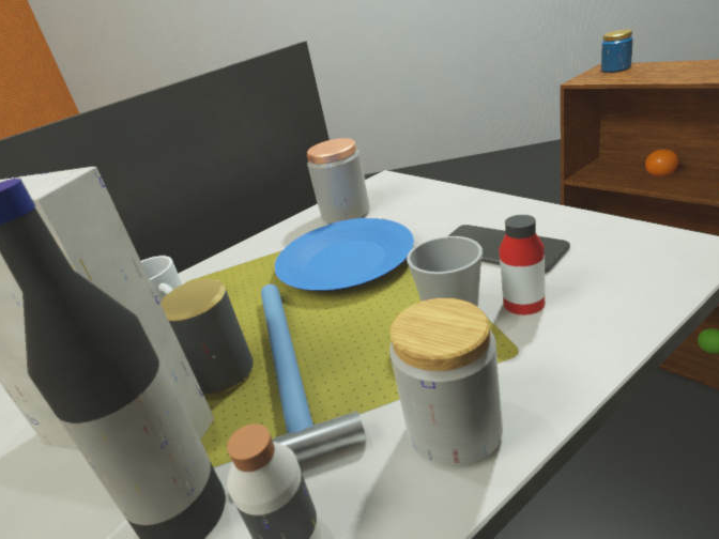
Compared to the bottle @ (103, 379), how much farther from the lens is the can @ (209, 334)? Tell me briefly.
Something like 199 millimeters.

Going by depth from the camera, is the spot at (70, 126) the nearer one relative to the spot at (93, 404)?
no

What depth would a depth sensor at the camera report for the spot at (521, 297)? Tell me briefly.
558 millimeters or so.

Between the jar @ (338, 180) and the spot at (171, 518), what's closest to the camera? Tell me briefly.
The spot at (171, 518) is nearer.

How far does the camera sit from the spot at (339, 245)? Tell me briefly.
Close to 792 millimeters.

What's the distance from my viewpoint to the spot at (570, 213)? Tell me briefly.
Its depth is about 744 millimeters.

